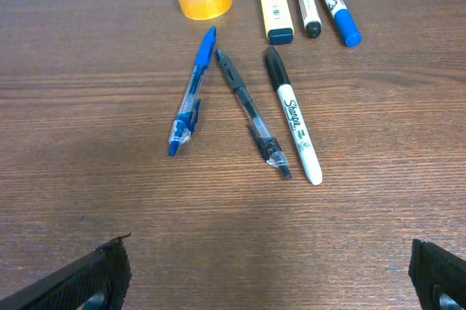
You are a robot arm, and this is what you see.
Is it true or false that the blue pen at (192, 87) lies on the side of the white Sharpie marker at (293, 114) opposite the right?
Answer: True
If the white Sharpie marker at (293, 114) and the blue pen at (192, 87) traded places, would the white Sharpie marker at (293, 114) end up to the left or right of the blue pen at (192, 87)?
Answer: Left
